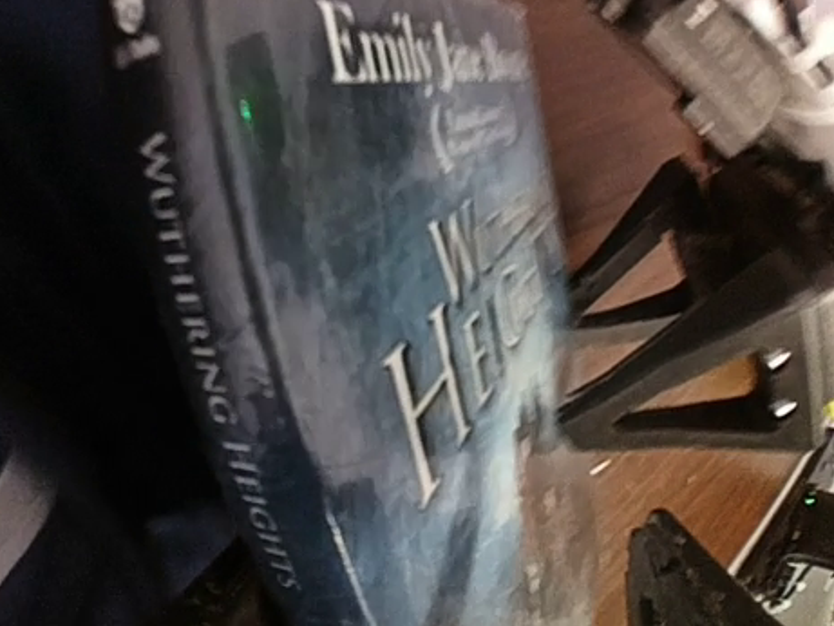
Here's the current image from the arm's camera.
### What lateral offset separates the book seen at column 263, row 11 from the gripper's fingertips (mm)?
left by 24

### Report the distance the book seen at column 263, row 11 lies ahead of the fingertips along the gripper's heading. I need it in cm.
0.6

